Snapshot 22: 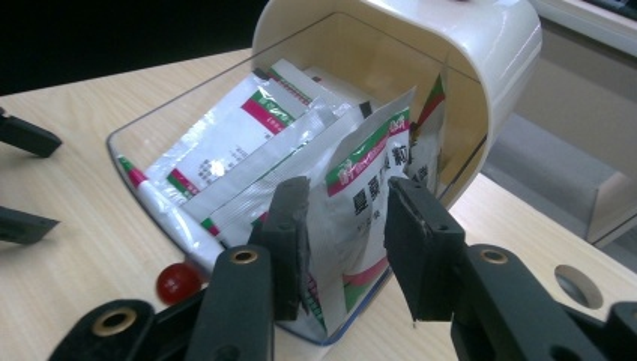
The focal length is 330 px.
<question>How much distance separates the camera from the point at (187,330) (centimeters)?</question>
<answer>6.4</answer>
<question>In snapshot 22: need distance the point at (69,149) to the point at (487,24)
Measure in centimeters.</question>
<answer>35.4</answer>
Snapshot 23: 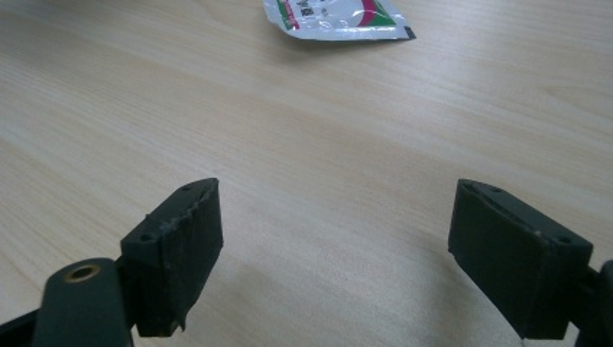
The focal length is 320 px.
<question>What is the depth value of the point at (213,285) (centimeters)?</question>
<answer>11.1</answer>
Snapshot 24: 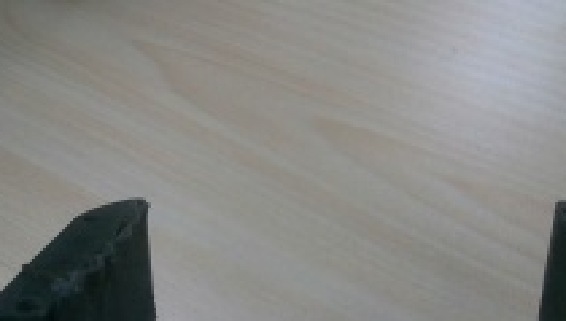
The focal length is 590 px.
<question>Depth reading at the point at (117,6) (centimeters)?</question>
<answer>25.6</answer>
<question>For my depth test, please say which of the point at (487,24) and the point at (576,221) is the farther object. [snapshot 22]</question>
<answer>point at (576,221)</answer>
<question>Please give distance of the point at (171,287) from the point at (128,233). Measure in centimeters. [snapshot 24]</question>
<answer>8.5</answer>
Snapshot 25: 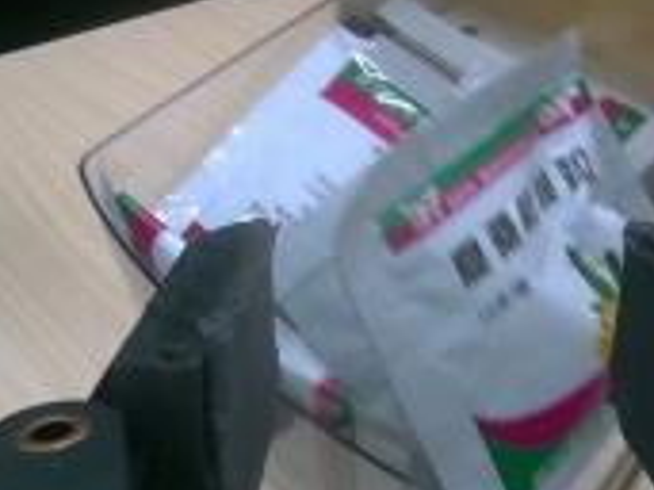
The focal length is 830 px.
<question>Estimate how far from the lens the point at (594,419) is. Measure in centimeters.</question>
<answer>15.5</answer>
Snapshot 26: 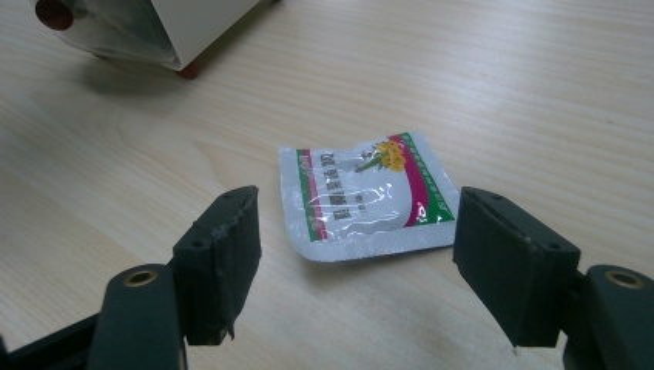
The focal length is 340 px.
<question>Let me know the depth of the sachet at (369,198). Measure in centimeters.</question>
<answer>15.3</answer>
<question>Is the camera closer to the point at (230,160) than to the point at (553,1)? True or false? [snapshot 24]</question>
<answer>true</answer>
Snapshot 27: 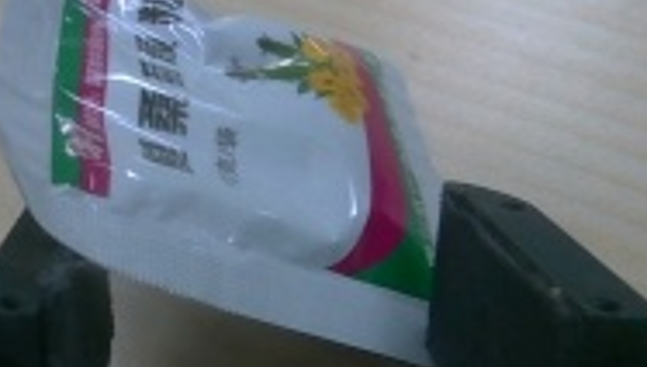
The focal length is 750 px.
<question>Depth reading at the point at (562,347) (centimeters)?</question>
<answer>7.2</answer>
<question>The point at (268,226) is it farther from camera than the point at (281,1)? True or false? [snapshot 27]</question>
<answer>false</answer>
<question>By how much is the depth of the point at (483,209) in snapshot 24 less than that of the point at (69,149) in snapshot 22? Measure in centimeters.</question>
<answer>12.3</answer>
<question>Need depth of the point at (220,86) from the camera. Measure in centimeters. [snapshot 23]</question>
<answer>17.0</answer>
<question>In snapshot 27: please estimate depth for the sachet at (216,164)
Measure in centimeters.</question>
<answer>11.1</answer>
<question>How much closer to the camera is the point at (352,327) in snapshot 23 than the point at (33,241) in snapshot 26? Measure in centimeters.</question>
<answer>6.9</answer>
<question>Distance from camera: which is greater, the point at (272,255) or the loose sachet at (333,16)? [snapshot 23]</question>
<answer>loose sachet at (333,16)</answer>
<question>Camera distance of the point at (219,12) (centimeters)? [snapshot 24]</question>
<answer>25.4</answer>
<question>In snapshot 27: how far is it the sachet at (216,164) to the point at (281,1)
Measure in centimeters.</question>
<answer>7.2</answer>
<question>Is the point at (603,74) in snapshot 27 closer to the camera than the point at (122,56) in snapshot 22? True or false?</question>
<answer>true</answer>
